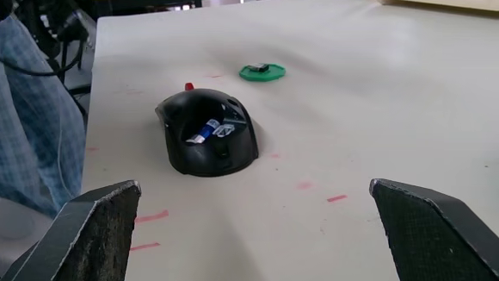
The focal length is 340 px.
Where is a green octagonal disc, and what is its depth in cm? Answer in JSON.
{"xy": [276, 71], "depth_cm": 34.4}
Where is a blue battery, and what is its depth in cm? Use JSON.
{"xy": [212, 124], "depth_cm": 21.8}
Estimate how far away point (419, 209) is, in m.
0.078
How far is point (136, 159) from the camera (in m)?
0.220
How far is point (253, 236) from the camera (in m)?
0.154
